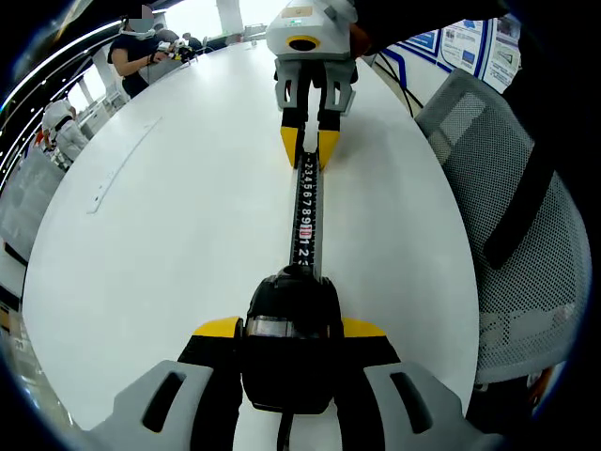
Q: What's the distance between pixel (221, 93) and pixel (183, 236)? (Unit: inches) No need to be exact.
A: 16in
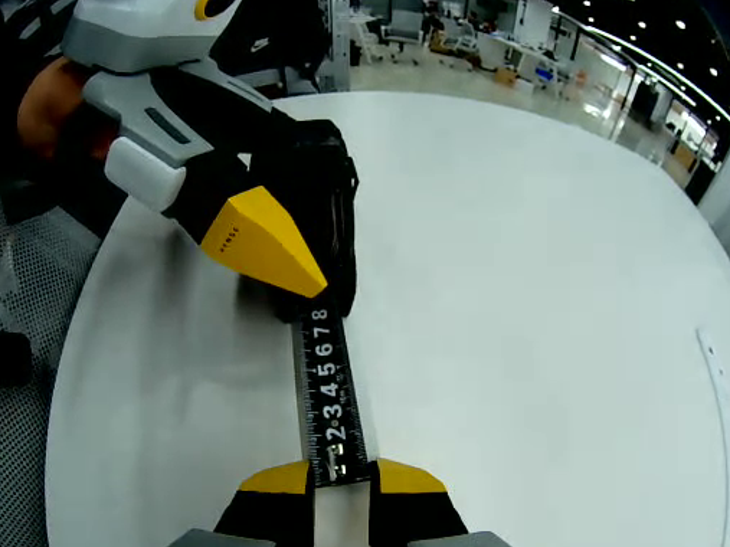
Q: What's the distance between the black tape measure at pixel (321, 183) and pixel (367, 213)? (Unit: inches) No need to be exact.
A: 3in
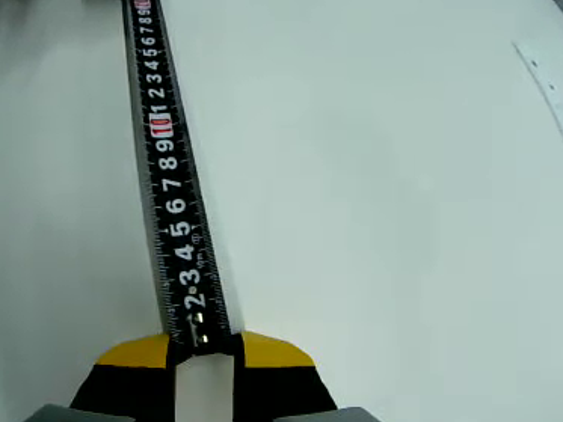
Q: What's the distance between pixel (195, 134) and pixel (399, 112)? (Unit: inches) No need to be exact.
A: 5in
